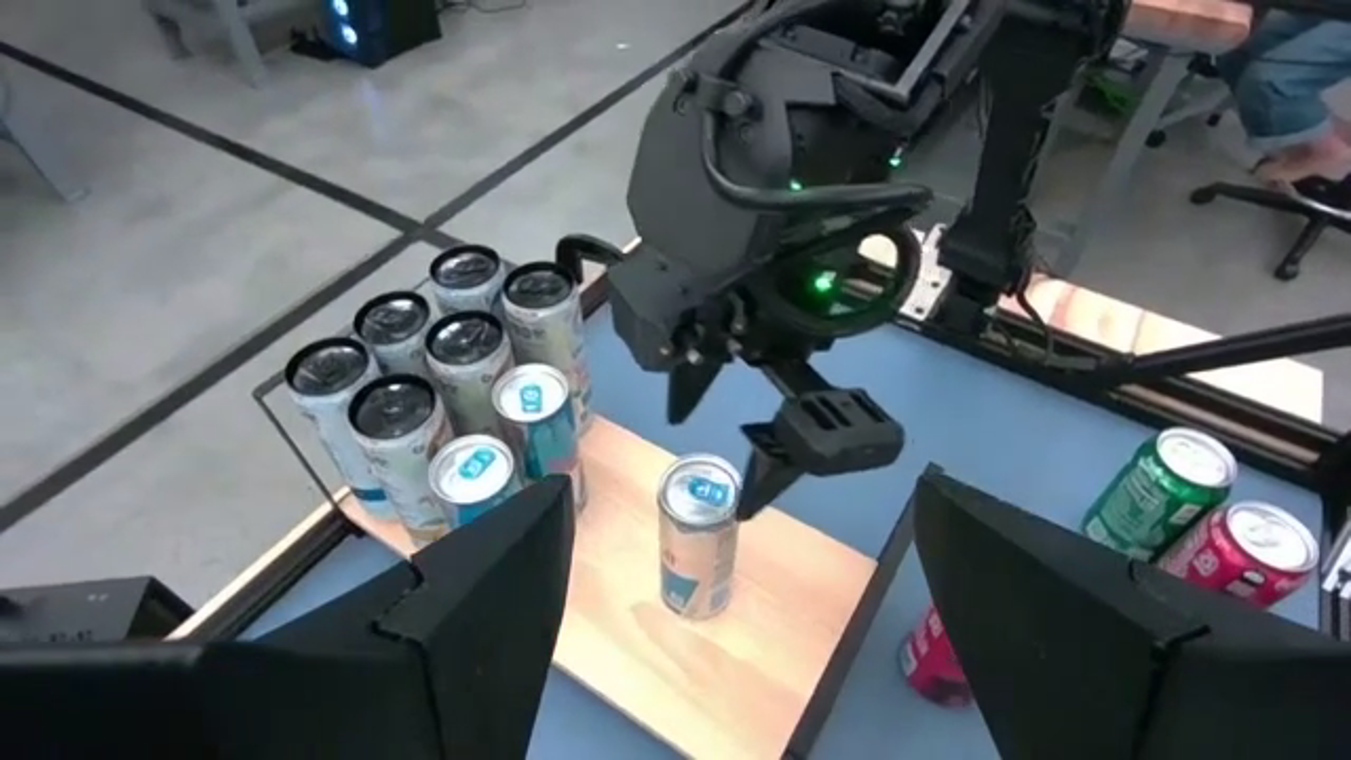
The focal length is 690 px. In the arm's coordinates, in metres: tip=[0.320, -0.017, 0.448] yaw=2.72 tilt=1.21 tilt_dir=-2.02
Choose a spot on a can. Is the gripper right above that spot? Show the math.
Can: pixel (697, 539)
Spot straight below the gripper: below the picture
Error right in the picture ≈ 0.018 m
Error up in the picture ≈ 0.187 m
Picture right, in the arm's axes = (cos(yaw), sin(yaw)) = (cos(2.72), sin(2.72)) = (-0.912, 0.409)
Picture up, in the arm's axes = (-sin(yaw), cos(yaw)) = (-0.409, -0.912)
Move = error right × picture right + error up × picture up = 0.018 × (-0.912, 0.409) + 0.187 × (-0.409, -0.912) = (-0.093, -0.163) m
Goal = tip + move = (0.320, -0.017) + (-0.093, -0.163) = (0.227, -0.180) m
Distance to move = √((-0.093)² + (-0.163)²) = 0.188 m
Lined up (within 0.02 m)? 0.188 ≥ 0.02, so no
